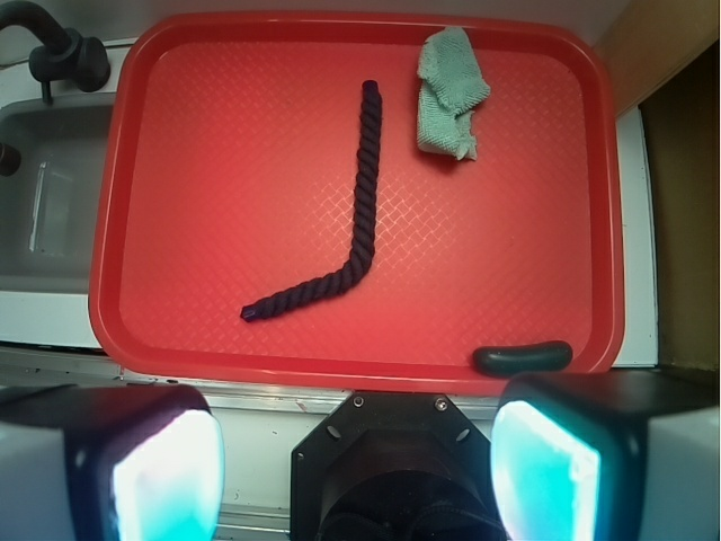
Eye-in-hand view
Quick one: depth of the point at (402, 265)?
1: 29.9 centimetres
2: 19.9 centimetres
1
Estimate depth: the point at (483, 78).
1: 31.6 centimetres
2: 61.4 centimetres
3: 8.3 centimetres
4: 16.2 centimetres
1
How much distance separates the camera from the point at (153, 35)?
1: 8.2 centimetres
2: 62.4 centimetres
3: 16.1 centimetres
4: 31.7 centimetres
4
